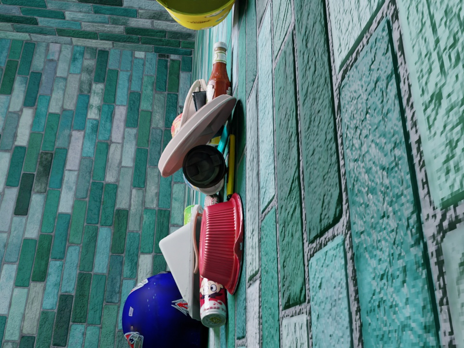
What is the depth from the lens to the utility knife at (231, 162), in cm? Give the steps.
Edges: (233, 134), (229, 198)
Actual span parallel to the image plane ~ 13.4 cm
Span in the image = sqrt((233 - 229)**2 + (198 - 134)**2) = 64 px
Focal length ~ 440 px
Distance from the camera = focal length * actual span / span in the image = 440 * 13.4 / 64 = 92.1 cm
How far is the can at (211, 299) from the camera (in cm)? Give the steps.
Edges: (211, 280), (211, 327)
Actual span parallel to the image plane ~ 9.9 cm
Span in the image = 327 - 280 = 47 px
Distance from the camera = focal length * actual span / span in the image = 440 * 9.9 / 47 = 92.7 cm
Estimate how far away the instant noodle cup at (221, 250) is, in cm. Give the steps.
Edges: (234, 192), (228, 291)
Actual span parallel to the image plane ~ 18.8 cm
Span in the image = sqrt((234 - 228)**2 + (291 - 192)**2) = 99 px
Distance from the camera = focal length * actual span / span in the image = 440 * 18.8 / 99 = 83.6 cm
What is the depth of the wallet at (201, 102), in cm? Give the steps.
Edges: (194, 91), (220, 135)
Actual span parallel to the image plane ~ 12.7 cm
Span in the image = sqrt((220 - 194)**2 + (135 - 91)**2) = 51 px
Distance from the camera = focal length * actual span / span in the image = 440 * 12.7 / 51 = 109.6 cm
